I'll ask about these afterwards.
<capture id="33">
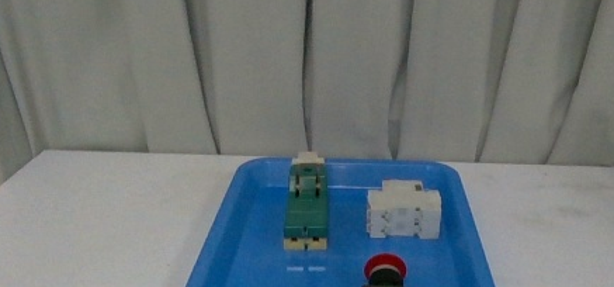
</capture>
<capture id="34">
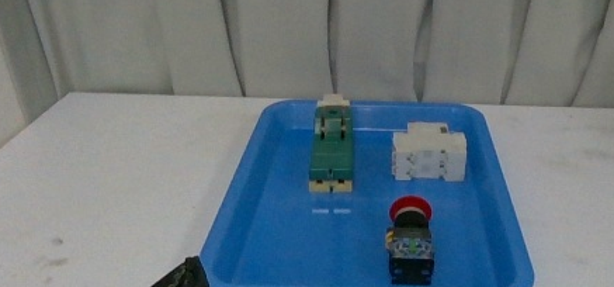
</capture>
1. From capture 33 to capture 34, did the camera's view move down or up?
down
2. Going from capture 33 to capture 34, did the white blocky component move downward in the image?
no
